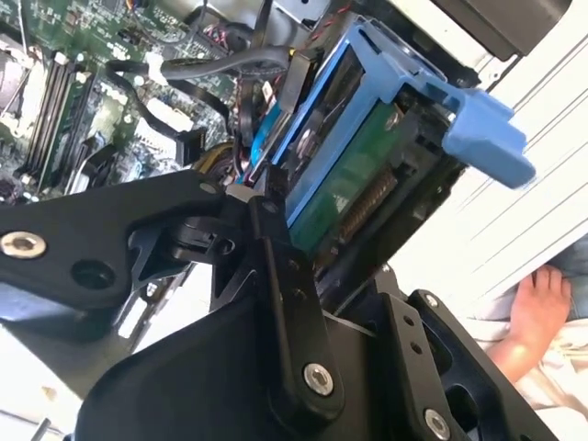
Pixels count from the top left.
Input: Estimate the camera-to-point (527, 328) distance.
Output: about 60.8 cm
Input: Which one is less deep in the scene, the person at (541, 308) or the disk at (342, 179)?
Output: the disk
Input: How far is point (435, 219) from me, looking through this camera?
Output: about 42.1 cm
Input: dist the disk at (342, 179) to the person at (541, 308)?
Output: about 65.4 cm
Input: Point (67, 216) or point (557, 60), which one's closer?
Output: point (67, 216)
